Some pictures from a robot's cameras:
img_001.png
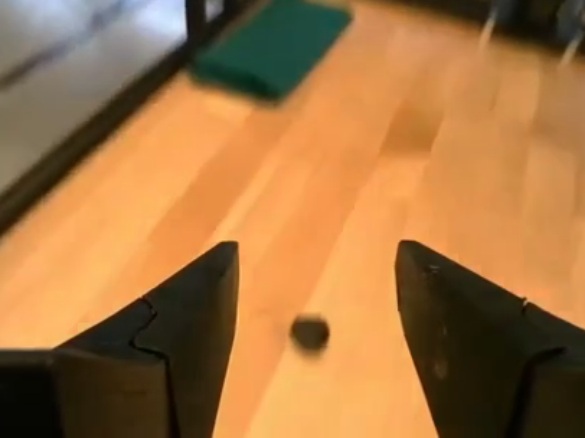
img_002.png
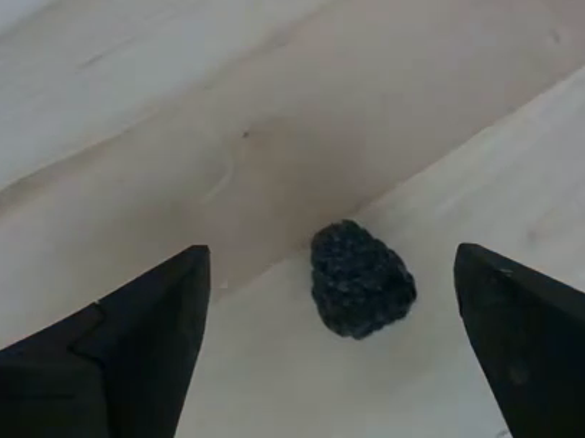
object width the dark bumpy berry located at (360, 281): 2.3 cm
